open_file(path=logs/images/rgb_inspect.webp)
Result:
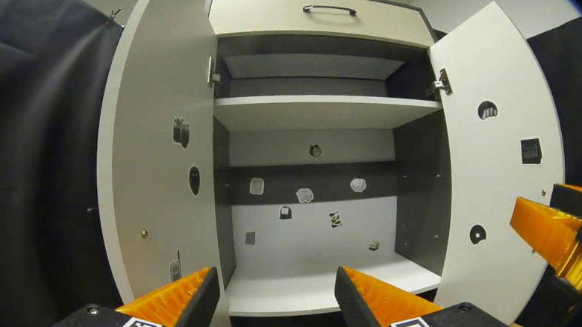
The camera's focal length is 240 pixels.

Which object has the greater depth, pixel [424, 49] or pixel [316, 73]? pixel [316, 73]
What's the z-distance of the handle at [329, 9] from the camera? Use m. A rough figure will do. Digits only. 0.44
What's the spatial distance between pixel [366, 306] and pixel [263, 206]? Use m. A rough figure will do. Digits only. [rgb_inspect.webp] 0.55
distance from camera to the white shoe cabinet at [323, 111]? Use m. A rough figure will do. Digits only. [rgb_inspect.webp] 0.48
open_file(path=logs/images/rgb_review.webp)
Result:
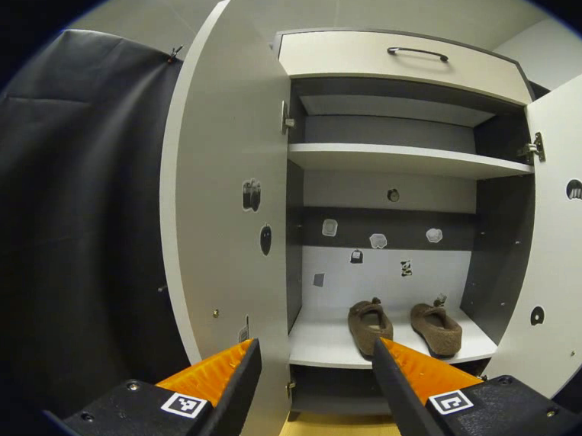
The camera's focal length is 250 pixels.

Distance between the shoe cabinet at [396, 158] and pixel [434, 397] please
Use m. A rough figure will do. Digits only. 0.42
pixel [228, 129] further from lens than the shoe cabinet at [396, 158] No
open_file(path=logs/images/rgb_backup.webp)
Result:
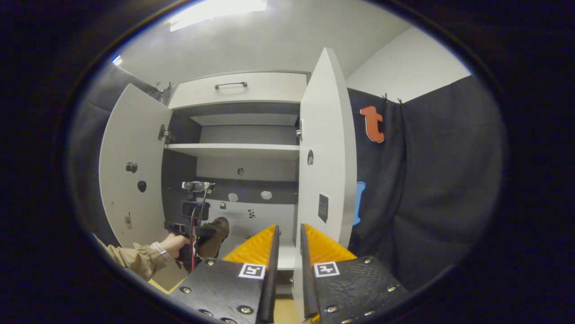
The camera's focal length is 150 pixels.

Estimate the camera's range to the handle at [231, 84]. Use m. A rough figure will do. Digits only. 0.40
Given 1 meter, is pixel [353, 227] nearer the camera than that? Yes
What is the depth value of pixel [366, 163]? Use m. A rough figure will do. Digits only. 0.71
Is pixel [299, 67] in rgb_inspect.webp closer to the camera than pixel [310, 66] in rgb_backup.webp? Yes
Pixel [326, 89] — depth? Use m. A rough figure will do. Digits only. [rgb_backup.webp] 0.18
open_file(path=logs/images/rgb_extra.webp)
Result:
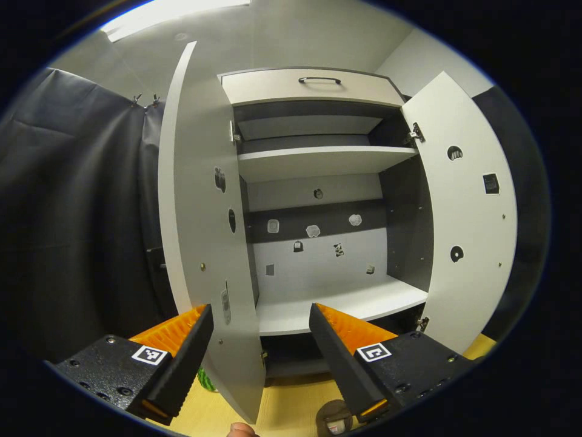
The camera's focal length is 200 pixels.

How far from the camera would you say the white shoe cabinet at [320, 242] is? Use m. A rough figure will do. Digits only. 0.63
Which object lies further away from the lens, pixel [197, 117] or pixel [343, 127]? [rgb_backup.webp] pixel [197, 117]
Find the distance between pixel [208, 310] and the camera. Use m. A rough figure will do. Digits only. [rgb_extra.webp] 0.13
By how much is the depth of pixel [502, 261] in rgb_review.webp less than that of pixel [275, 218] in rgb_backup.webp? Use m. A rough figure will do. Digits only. 0.25
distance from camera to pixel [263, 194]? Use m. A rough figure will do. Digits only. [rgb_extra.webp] 0.62
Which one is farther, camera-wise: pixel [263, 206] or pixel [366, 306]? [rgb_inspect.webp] pixel [263, 206]
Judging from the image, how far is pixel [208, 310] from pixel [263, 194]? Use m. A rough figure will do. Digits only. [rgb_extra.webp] 0.52
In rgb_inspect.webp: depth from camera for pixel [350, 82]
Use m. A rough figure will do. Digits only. 0.68
